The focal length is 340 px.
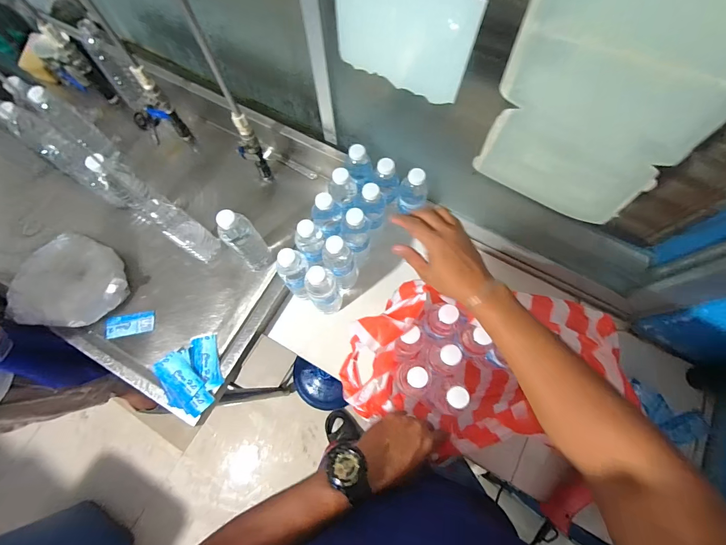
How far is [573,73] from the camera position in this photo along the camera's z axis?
39.7 cm

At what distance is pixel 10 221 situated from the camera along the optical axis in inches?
31.00

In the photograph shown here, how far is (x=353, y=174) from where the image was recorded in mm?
687

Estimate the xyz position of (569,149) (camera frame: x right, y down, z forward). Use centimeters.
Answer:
(29.0, -17.3, 47.7)

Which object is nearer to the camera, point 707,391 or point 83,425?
point 707,391

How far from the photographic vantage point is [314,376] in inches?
45.10

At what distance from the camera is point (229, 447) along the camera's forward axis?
4.582ft

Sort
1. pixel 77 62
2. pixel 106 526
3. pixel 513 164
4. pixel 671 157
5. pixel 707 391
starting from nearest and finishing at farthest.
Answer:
pixel 671 157 → pixel 513 164 → pixel 707 391 → pixel 77 62 → pixel 106 526

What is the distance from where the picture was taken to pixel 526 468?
0.640 meters

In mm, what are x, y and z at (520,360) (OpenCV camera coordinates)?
(187, 104, 402)

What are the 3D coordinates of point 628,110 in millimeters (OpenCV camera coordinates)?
(307, -187, 392)

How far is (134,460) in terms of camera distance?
132.0cm

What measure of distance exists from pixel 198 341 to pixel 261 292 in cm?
16.0

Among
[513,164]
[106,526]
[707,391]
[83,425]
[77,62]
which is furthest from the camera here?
[83,425]

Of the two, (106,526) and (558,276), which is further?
(106,526)

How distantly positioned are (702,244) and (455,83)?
62.1cm

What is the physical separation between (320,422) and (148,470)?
681 millimetres

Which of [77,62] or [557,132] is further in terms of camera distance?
[77,62]

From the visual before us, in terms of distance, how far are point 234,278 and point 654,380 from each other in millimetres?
939

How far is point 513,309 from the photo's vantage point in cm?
42.2

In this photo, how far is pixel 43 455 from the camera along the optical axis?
1407mm

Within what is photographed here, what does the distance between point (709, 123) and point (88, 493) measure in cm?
196.8

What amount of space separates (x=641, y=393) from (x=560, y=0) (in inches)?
27.83
